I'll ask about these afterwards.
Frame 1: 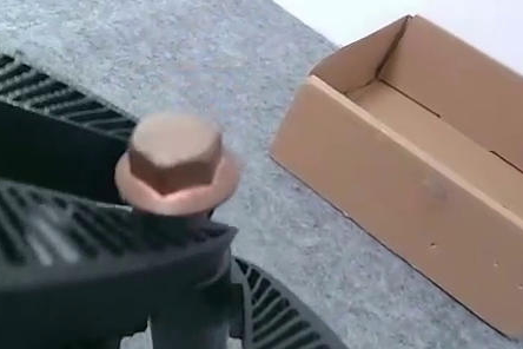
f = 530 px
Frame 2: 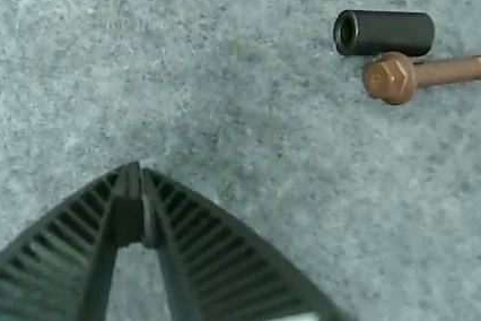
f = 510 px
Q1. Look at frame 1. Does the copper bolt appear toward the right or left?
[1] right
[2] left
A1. 2

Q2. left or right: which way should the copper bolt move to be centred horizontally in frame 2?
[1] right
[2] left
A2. 2

